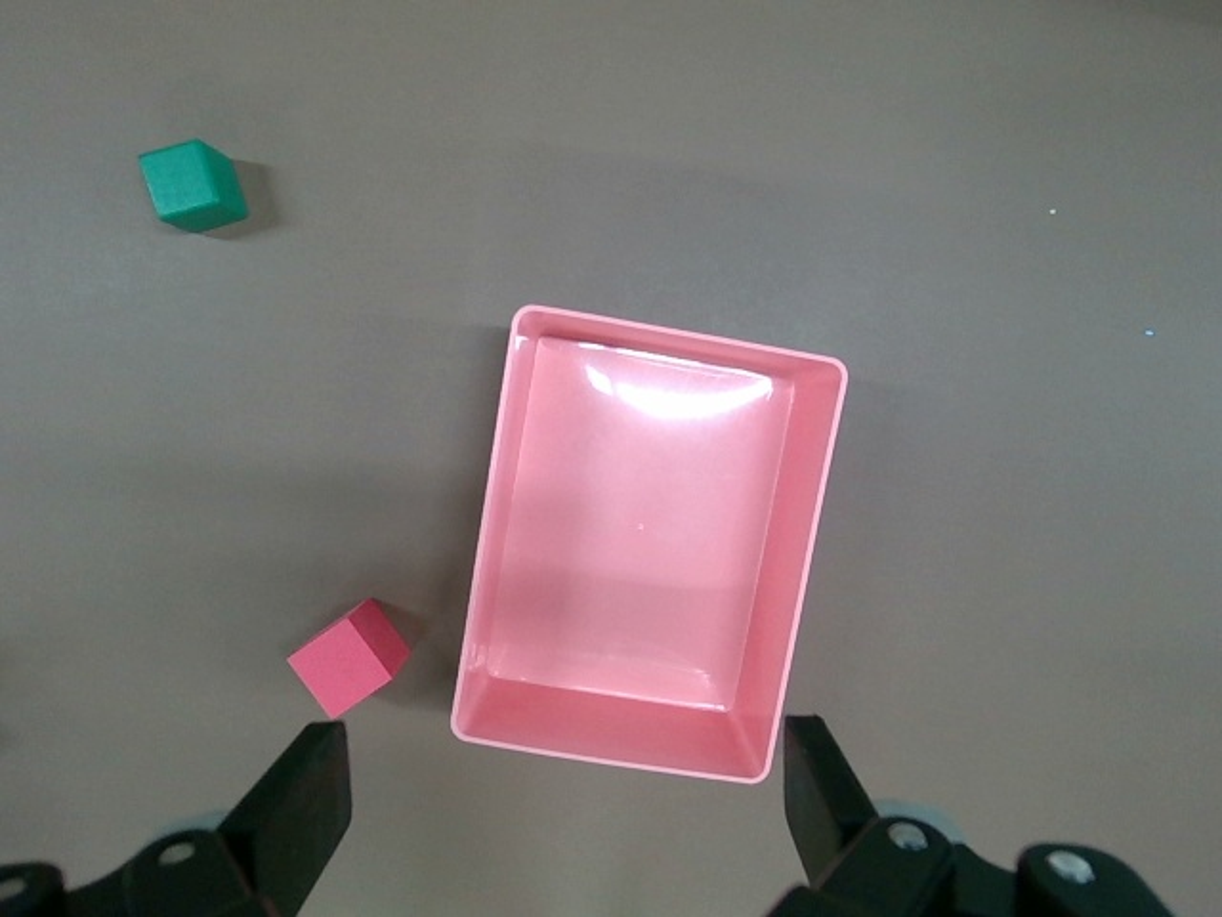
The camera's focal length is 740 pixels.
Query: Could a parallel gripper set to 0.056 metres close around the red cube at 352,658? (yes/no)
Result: no
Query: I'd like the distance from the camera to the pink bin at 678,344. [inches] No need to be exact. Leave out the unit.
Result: 22
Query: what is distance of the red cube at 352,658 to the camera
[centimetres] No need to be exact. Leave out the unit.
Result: 57
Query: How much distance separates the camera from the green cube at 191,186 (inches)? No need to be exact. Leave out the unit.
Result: 22
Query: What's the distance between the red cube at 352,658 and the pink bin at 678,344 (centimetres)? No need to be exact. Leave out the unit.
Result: 35
